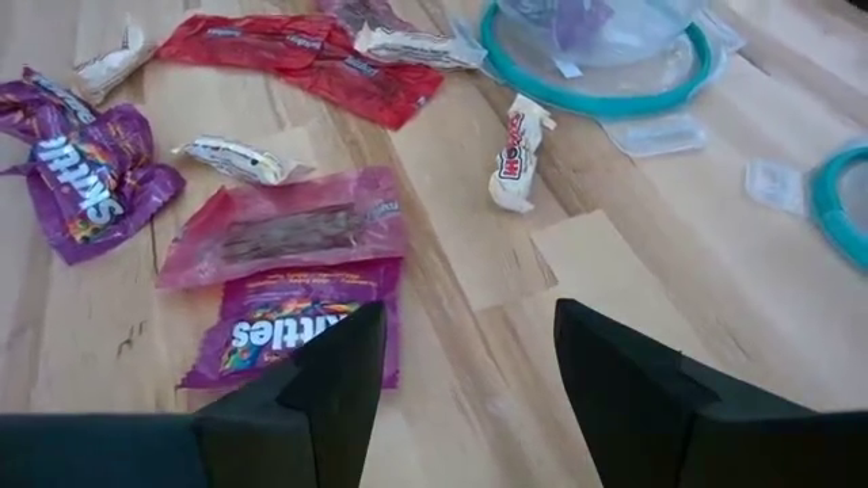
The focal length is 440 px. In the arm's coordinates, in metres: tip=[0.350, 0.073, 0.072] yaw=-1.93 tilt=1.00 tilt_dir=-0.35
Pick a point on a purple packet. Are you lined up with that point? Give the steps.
Purple packet: pixel (101, 187)
Spot straight below the gripper: (460, 410)
Error right in the picture ~ -0.166 m
Error up in the picture ~ 0.092 m
Picture right, in the arm's axes = (cos(yaw), sin(yaw)) = (cos(-1.93), sin(-1.93)) = (-0.352, -0.936)
Picture up, in the arm's axes = (-sin(yaw), cos(yaw)) = (0.936, -0.352)
Move = error right * picture right + error up * picture up = -0.166 * (-0.352, -0.936) + 0.092 * (0.936, -0.352) = (0.145, 0.123) m
Target = tip + move = (0.350, 0.073) + (0.145, 0.123) = (0.495, 0.196) m
Length of the move = sqrt(0.145**2 + 0.123**2) = 0.190 m
Lined up (within 0.02 m)? 0.190 >= 0.02, so no
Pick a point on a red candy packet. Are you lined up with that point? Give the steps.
Red candy packet: pixel (318, 222)
Spot straight below the gripper: (460, 410)
Error right in the picture ~ -0.065 m
Error up in the picture ~ 0.083 m
Picture right, in the arm's axes = (cos(yaw), sin(yaw)) = (cos(-1.93), sin(-1.93)) = (-0.352, -0.936)
Picture up, in the arm's axes = (-sin(yaw), cos(yaw)) = (0.936, -0.352)
Move = error right * picture right + error up * picture up = -0.065 * (-0.352, -0.936) + 0.083 * (0.936, -0.352) = (0.101, 0.032) m
Target = tip + move = (0.350, 0.073) + (0.101, 0.032) = (0.451, 0.105) m
Length of the move = sqrt(0.101**2 + 0.032**2) = 0.106 m
Lined up (within 0.02 m)? 0.106 >= 0.02, so no
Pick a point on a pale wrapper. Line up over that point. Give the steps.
Pale wrapper: pixel (510, 182)
Spot straight below the gripper: (460, 410)
Error right in the picture ~ 0.028 m
Error up in the picture ~ 0.108 m
Picture right, in the arm's axes = (cos(yaw), sin(yaw)) = (cos(-1.93), sin(-1.93)) = (-0.352, -0.936)
Picture up, in the arm's axes = (-sin(yaw), cos(yaw)) = (0.936, -0.352)
Move = error right * picture right + error up * picture up = 0.028 * (-0.352, -0.936) + 0.108 * (0.936, -0.352) = (0.091, -0.064) m
Target = tip + move = (0.350, 0.073) + (0.091, -0.064) = (0.441, 0.009) m
Length of the move = sqrt(0.091**2 + (-0.064)**2) = 0.111 m
Lined up already (within 0.02 m)? 0.111 >= 0.02, so no
